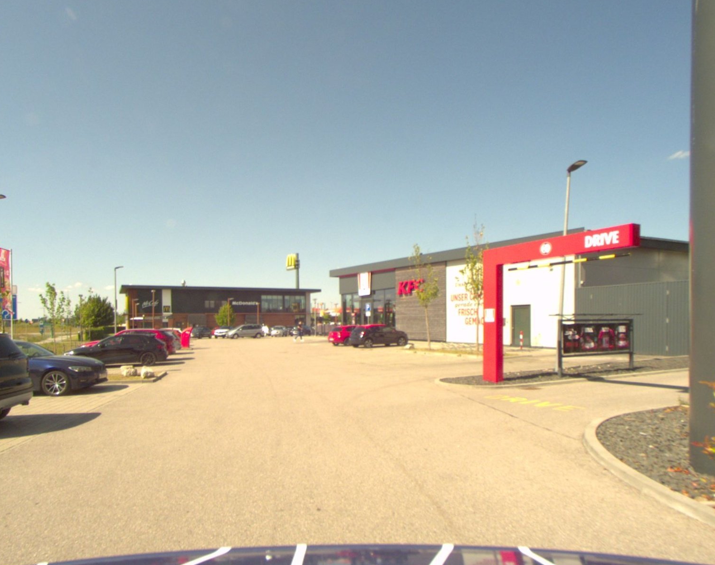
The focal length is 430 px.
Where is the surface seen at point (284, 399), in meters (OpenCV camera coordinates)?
(-1.75, 2.71, 9.64)

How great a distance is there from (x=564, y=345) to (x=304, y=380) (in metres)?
7.26

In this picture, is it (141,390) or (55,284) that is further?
(55,284)

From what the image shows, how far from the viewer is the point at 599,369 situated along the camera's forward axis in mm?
14669

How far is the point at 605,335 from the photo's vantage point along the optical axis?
1301 centimetres

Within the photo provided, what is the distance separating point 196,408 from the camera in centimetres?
859

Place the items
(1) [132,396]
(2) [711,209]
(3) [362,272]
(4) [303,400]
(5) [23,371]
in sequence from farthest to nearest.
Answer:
1. (3) [362,272]
2. (1) [132,396]
3. (4) [303,400]
4. (5) [23,371]
5. (2) [711,209]

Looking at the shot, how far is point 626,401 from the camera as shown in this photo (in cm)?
924

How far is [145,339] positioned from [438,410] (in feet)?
46.4

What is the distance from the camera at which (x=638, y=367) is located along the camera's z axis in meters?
15.4

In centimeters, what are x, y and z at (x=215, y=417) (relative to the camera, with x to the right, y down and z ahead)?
(-275, 257, 775)

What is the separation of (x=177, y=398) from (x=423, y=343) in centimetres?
2239

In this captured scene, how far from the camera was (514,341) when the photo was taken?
2515 cm

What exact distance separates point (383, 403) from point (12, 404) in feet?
22.1

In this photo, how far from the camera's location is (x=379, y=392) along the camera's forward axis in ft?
34.9

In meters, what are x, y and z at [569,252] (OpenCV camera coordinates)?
(4.13, -0.55, 9.44)

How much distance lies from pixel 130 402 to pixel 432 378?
8509 mm

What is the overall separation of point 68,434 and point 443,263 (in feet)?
85.0

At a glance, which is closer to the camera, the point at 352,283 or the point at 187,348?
the point at 187,348

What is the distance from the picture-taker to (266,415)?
796cm

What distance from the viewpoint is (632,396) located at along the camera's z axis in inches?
390

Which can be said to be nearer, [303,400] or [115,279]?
[303,400]

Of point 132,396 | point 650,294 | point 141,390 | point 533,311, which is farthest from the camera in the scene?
point 533,311
